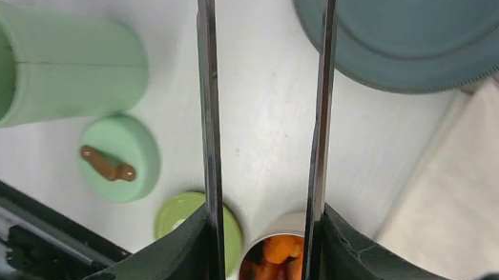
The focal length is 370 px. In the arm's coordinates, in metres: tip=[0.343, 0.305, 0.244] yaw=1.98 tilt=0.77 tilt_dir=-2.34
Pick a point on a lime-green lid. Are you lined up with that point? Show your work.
Lime-green lid: pixel (177, 209)
Spot straight below the gripper: (348, 137)
Offset right in the image: about -0.189 m
Offset up in the image: about -0.090 m
Image right, in the arm's axes = (cos(yaw), sin(yaw)) = (cos(1.98), sin(1.98)) = (-0.398, 0.917)
Image up, in the arm's axes = (-sin(yaw), cos(yaw)) = (-0.917, -0.398)
Move = offset right * image right + offset up * image up = -0.189 * (-0.398, 0.917) + (-0.090) * (-0.917, -0.398) = (0.158, -0.137) m
Goal = tip + move = (0.343, 0.305) + (0.158, -0.137) = (0.501, 0.168) m
Length of the move = sqrt(0.158^2 + (-0.137)^2) = 0.209 m
Lined up (within 0.02 m)? 0.209 >= 0.02, so no
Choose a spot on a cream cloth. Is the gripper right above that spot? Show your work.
Cream cloth: pixel (487, 204)
Spot straight below the gripper: (348, 137)
Offset right in the image: about 0.122 m
Offset up in the image: about -0.052 m
Image right, in the arm's axes = (cos(yaw), sin(yaw)) = (cos(1.98), sin(1.98)) = (-0.398, 0.917)
Image up, in the arm's axes = (-sin(yaw), cos(yaw)) = (-0.917, -0.398)
Move = offset right * image right + offset up * image up = 0.122 * (-0.398, 0.917) + (-0.052) * (-0.917, -0.398) = (-0.001, 0.133) m
Goal = tip + move = (0.343, 0.305) + (-0.001, 0.133) = (0.342, 0.438) m
Length of the move = sqrt((-0.001)^2 + 0.133^2) = 0.133 m
Lined up (within 0.02 m)? 0.133 >= 0.02, so no
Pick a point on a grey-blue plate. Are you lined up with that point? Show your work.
Grey-blue plate: pixel (440, 9)
Spot straight below the gripper: (348, 137)
Offset right in the image: about 0.073 m
Offset up in the image: about 0.110 m
Image right, in the arm's axes = (cos(yaw), sin(yaw)) = (cos(1.98), sin(1.98)) = (-0.398, 0.917)
Image up, in the arm's axes = (-sin(yaw), cos(yaw)) = (-0.917, -0.398)
Move = offset right * image right + offset up * image up = 0.073 * (-0.398, 0.917) + 0.110 * (-0.917, -0.398) = (-0.130, 0.023) m
Goal = tip + move = (0.343, 0.305) + (-0.130, 0.023) = (0.213, 0.328) m
Length of the move = sqrt((-0.130)^2 + 0.023^2) = 0.132 m
Lined up (within 0.02 m)? 0.132 >= 0.02, so no
